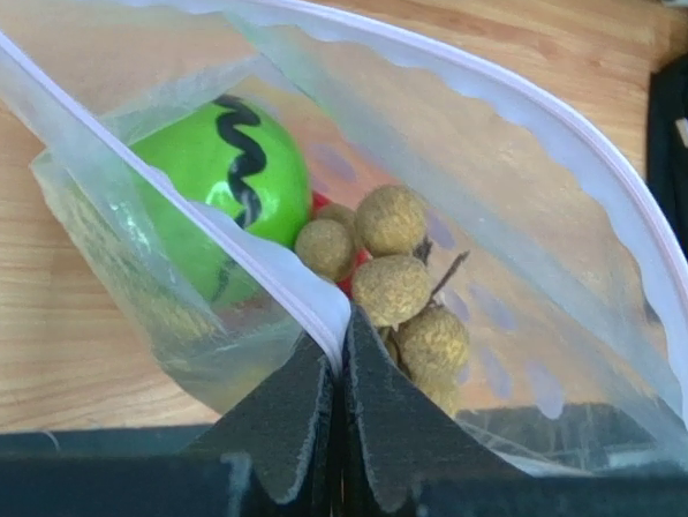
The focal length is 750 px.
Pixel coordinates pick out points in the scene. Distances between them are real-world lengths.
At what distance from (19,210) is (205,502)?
1.261 ft

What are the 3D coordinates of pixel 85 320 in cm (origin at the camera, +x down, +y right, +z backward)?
(3.2, -13.7, -39.7)

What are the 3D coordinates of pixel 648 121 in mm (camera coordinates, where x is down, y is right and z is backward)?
(-111, 247, -601)

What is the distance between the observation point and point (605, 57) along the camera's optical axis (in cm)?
58.1

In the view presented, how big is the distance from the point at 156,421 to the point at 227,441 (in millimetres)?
350

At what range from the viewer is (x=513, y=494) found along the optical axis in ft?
0.110

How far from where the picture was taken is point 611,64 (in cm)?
58.4

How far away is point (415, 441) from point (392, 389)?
0.018 meters

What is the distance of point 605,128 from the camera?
57.9 cm

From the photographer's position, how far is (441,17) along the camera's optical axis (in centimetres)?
50.7

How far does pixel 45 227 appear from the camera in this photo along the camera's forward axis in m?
0.387

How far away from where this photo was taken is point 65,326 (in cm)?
39.2

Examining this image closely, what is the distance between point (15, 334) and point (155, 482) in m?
0.382

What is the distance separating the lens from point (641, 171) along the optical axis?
59.7 cm

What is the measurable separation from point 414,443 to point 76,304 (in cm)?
34.4

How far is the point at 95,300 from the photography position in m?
0.398

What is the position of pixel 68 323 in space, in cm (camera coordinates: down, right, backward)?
(3.4, -14.4, -39.3)
